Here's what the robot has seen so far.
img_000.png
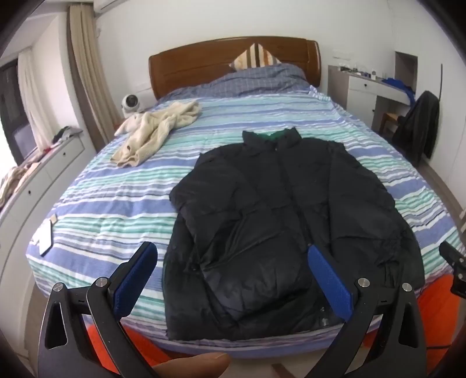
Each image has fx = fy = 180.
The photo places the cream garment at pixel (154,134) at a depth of seventy-four centimetres.
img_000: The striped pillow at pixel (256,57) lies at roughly one hundred thirty-four centimetres from the camera.
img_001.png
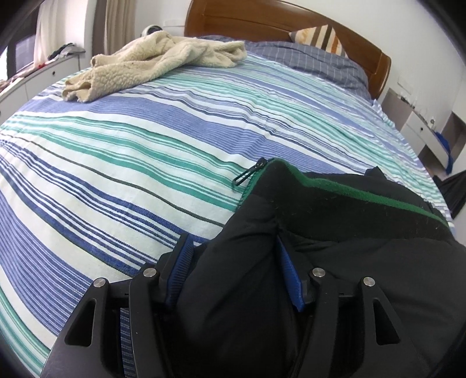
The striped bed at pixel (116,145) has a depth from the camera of fourteen centimetres.
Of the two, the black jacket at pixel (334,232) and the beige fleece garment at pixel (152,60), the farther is the beige fleece garment.
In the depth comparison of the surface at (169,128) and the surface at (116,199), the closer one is the surface at (116,199).
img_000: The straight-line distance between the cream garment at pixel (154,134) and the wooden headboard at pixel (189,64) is one hundred twenty-three centimetres.
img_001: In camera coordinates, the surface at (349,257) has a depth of eleven centimetres.
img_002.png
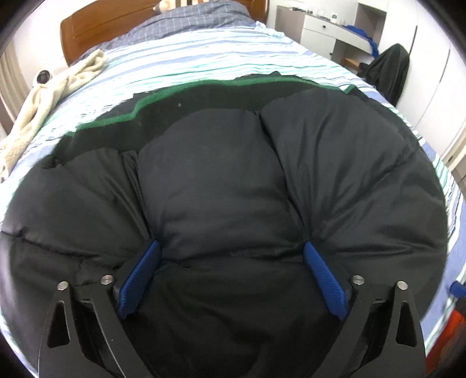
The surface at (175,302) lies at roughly eight centimetres from the camera.
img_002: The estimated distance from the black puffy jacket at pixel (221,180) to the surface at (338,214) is eight centimetres.
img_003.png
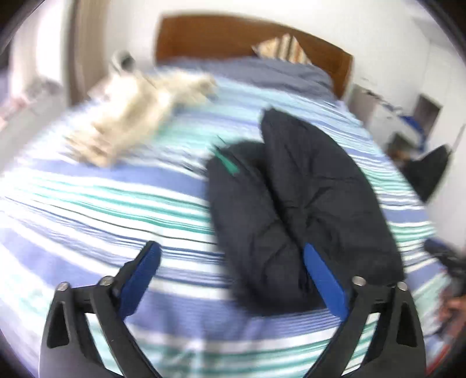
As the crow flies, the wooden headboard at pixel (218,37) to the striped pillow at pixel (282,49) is fifty-three centimetres.
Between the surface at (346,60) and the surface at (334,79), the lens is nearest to the surface at (346,60).
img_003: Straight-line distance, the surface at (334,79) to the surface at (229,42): one hundred centimetres.
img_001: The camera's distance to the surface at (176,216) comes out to eleven centimetres.
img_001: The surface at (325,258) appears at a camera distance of eleven centimetres.
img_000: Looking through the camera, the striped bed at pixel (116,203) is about forty-three centimetres away.
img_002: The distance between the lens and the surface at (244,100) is thirteen centimetres.
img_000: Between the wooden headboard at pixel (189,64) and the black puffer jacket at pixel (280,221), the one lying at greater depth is the wooden headboard.
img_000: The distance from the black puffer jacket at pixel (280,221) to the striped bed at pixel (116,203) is forty-three centimetres.
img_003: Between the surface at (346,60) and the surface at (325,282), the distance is one hundred eighty-two centimetres.
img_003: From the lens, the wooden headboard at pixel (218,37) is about one hundred seven centimetres away.
